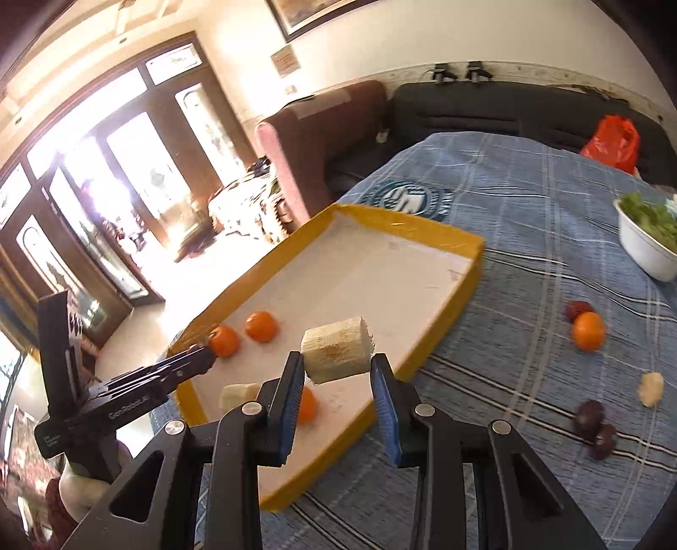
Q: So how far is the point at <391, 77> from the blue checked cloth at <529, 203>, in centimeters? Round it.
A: roughly 171 cm
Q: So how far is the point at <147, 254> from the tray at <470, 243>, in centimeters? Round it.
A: roughly 315 cm
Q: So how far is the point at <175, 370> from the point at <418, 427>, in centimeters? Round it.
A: roughly 18 cm
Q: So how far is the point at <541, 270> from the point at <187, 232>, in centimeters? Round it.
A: roughly 323 cm
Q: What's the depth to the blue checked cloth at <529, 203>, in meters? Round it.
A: About 0.28 m from the camera.
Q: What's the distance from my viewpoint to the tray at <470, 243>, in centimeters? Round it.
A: Somewhere near 24 cm.
